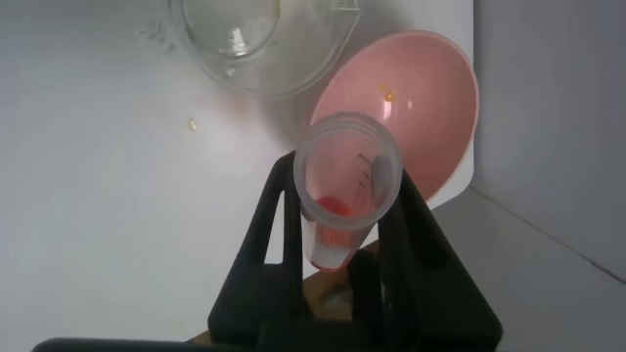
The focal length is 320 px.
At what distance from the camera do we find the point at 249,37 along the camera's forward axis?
0.23 meters

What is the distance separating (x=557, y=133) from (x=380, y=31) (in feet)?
0.59

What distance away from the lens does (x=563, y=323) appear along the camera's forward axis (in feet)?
1.04

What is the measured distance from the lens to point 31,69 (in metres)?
0.20

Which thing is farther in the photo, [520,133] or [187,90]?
[520,133]

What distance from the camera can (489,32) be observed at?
0.29 meters

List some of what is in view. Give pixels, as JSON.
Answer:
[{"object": "slim clear red-pigment test tube", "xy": [345, 191]}]

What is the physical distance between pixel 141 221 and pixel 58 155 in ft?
0.25

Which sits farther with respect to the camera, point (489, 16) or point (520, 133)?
point (520, 133)

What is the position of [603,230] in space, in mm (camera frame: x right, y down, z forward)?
(263, 46, 283)

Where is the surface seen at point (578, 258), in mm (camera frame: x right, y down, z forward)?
(271, 80, 318)

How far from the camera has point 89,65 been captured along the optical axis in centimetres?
20.6

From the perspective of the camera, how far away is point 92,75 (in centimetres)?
20.9

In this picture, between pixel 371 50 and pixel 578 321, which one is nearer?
pixel 371 50

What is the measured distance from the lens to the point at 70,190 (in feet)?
0.77

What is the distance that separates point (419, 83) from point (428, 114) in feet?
0.10

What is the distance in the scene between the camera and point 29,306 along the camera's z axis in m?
0.27

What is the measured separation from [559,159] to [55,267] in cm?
44.9
